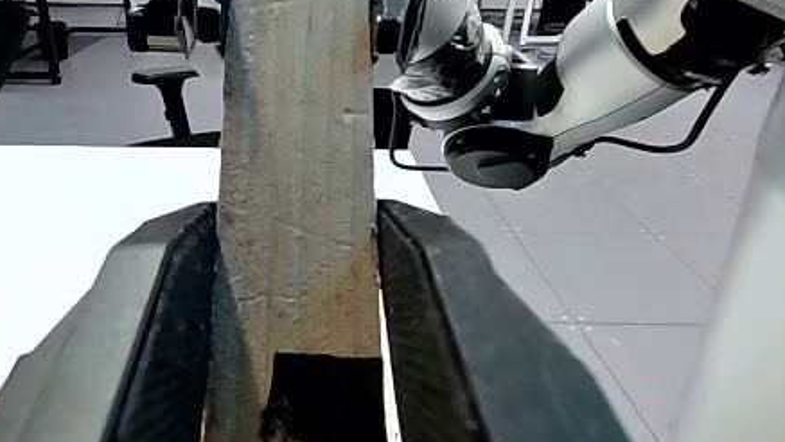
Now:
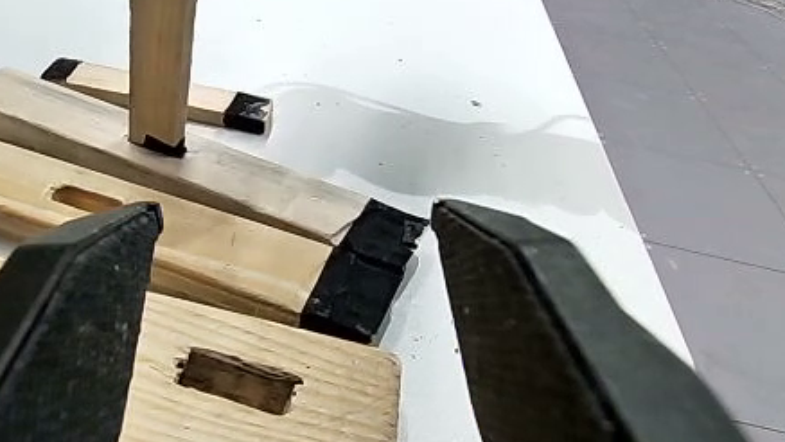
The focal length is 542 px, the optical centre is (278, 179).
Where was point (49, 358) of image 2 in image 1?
on the gripper
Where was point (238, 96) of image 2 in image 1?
hidden
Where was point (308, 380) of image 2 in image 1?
out of view
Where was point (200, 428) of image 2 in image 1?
out of view
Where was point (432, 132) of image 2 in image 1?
hidden
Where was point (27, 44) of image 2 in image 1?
out of view
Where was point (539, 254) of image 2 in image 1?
on the gripper
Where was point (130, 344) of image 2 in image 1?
on the gripper
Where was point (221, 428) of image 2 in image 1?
out of view
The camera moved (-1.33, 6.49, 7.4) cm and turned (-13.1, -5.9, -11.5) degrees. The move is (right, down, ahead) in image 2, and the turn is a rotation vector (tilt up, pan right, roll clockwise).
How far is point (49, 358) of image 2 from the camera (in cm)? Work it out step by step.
In image 1: it moves with the camera, so can't triangulate
Depth ~ 6.1 cm
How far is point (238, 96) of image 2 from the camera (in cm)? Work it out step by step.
In image 1: hidden, so can't triangulate
Depth ~ 32.6 cm
